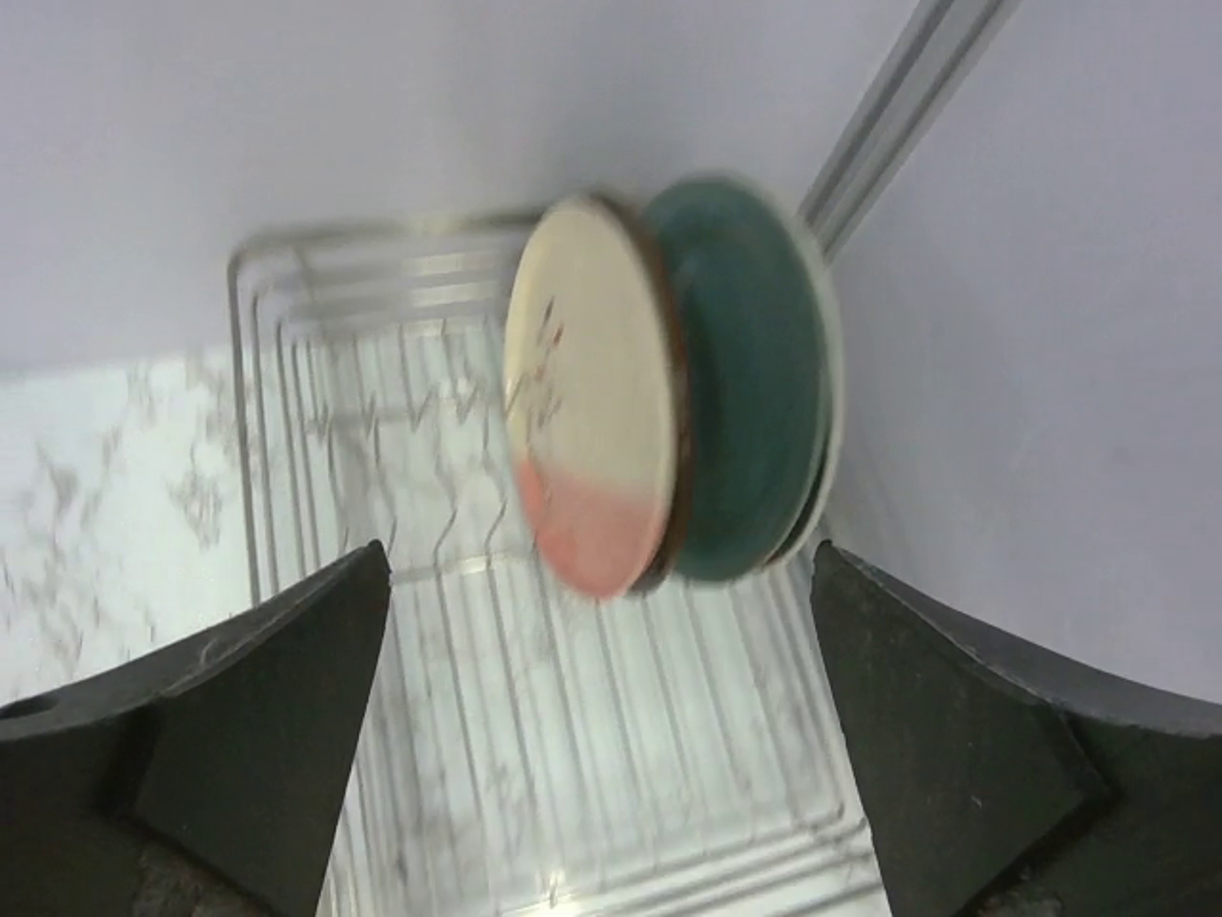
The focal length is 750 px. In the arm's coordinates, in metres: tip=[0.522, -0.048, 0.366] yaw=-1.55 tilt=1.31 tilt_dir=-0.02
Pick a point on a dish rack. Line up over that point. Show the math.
Dish rack: at (569, 755)
Where the gripper would land: (520, 730)
Offset right in the image ≈ 0.030 m
Offset up in the image ≈ -0.015 m
Image right, in the arm's axes = (cos(yaw), sin(yaw)) = (cos(-1.55), sin(-1.55)) = (0.021, -1.000)
Image up, in the arm's axes = (-sin(yaw), cos(yaw)) = (1.000, 0.021)
Move = offset right * image right + offset up * image up = 0.030 * (0.021, -1.000) + (-0.015) * (1.000, 0.021) = (-0.014, -0.030) m
Target = tip + move = (0.522, -0.048) + (-0.014, -0.030) = (0.508, -0.078) m
Length of the move = sqrt((-0.014)^2 + (-0.030)^2) = 0.033 m
Lined up before moving (within 0.02 m)? 0.033 >= 0.02, so no
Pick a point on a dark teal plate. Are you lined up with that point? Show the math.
Dark teal plate: at (736, 266)
Where the gripper would land: (520, 730)
Offset right in the image ≈ 0.091 m
Offset up in the image ≈ 0.206 m
Image right, in the arm's axes = (cos(yaw), sin(yaw)) = (cos(-1.55), sin(-1.55)) = (0.021, -1.000)
Image up, in the arm's axes = (-sin(yaw), cos(yaw)) = (1.000, 0.021)
Move = offset right * image right + offset up * image up = 0.091 * (0.021, -1.000) + 0.206 * (1.000, 0.021) = (0.208, -0.087) m
Target = tip + move = (0.522, -0.048) + (0.208, -0.087) = (0.730, -0.135) m
Length of the move = sqrt(0.208^2 + (-0.087)^2) = 0.225 m
Lined up (within 0.02 m)? 0.225 >= 0.02, so no
